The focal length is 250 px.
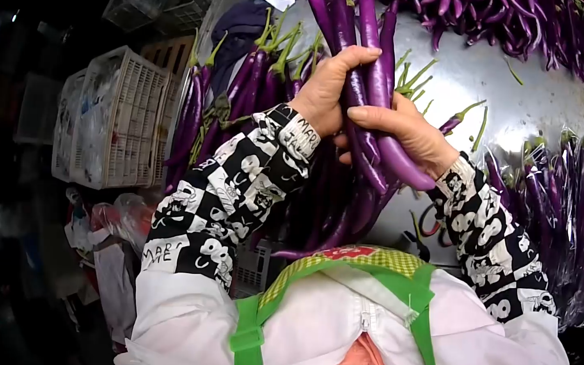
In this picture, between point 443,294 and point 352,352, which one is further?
point 443,294

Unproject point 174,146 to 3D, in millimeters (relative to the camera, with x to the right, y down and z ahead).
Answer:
(-318, -92, 617)

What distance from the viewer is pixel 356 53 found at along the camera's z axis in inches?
9.18

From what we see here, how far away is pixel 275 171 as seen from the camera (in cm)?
27.9

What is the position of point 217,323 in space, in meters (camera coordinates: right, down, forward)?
(-0.072, 0.122, 0.191)

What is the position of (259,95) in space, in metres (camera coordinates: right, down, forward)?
(-0.070, -0.171, 0.485)

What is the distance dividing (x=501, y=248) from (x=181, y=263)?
0.360 metres

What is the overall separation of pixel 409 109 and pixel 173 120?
599mm

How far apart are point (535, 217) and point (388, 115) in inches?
16.68

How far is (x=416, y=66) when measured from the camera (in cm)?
48.1

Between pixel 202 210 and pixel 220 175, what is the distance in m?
0.045

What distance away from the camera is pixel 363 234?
0.466 metres

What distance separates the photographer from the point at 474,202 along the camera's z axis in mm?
229

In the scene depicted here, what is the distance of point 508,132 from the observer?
42.7 centimetres

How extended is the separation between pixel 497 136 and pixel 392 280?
0.489m

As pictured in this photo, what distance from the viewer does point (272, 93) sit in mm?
460

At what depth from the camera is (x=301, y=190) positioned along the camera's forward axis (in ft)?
1.468

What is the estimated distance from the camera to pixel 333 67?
0.784 feet

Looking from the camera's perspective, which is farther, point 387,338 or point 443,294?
point 443,294

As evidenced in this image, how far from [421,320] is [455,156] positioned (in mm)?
176
